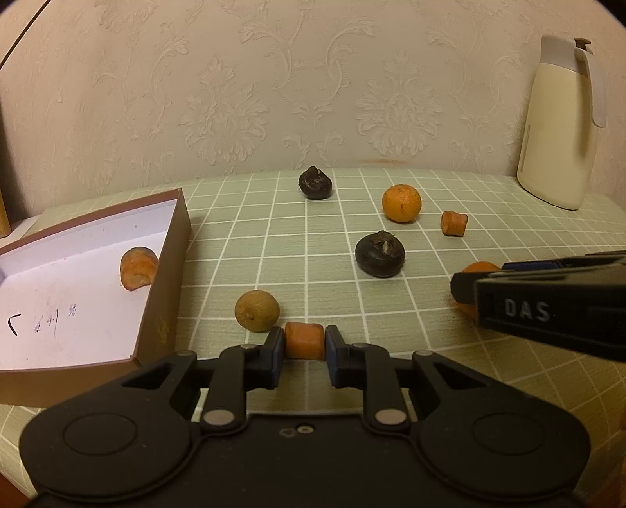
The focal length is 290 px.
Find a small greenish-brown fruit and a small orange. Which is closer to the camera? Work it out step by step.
Small greenish-brown fruit: pixel (257, 309), depth: about 16.9 cm
Small orange: pixel (401, 200), depth: about 26.2 cm
Depths: 16.9 < 26.2
Closer: small greenish-brown fruit
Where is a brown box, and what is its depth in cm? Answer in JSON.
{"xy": [77, 332], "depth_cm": 17.7}
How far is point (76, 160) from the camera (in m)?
0.39
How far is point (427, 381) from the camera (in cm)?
7.6
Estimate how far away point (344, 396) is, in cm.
14.3
